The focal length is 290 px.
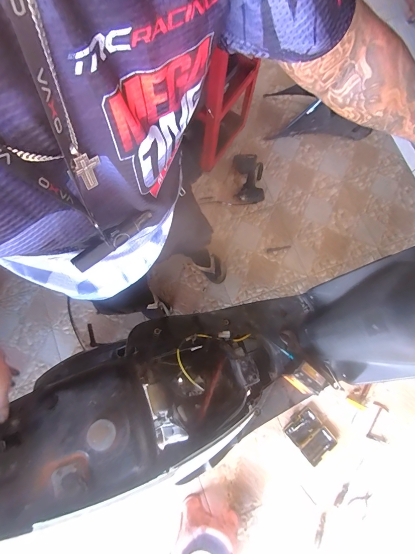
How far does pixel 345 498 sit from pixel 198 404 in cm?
88.5

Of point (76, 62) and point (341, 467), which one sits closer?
point (76, 62)

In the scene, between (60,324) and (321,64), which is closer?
(321,64)

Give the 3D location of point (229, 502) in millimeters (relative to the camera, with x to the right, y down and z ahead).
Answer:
(91, 915, 1181)

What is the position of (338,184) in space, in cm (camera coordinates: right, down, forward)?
(67.2, -47.4, 149.8)

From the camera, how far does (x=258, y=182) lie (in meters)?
1.511

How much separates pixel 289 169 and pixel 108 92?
150.7cm

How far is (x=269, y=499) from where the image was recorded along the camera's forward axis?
1188 millimetres

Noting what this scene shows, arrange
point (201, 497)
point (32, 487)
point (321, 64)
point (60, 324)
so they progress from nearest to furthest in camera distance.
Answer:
1. point (321, 64)
2. point (32, 487)
3. point (201, 497)
4. point (60, 324)

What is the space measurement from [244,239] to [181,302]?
0.438 m

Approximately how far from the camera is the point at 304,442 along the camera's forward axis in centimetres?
121.9

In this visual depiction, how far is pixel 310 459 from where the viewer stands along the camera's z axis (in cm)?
120.8

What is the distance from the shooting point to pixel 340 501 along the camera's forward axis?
1.206 metres

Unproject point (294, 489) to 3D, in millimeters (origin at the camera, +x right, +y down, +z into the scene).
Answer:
(363, 883, 1213)

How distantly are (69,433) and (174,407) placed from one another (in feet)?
1.196

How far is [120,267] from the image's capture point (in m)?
0.606

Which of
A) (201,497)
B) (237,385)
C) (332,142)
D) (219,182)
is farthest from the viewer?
(332,142)

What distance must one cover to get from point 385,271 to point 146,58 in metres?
0.854

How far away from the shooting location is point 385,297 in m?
0.794

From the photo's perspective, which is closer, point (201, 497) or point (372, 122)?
point (372, 122)

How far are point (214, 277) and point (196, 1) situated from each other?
1186 millimetres

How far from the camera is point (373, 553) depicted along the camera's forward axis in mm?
1180

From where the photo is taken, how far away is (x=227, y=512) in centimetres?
115.5
